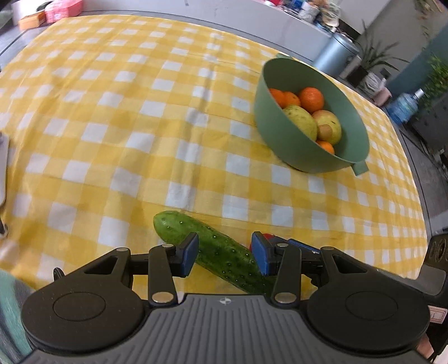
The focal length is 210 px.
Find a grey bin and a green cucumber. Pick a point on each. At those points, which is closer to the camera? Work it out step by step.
Grey bin: at (335, 53), depth ≈ 117.0 cm
Green cucumber: at (215, 249), depth ≈ 17.0 cm
Compare the depths: 17.0 < 117.0
Closer: green cucumber
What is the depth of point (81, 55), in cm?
25.4
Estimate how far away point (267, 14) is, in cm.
114.0
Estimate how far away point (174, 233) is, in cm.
17.4
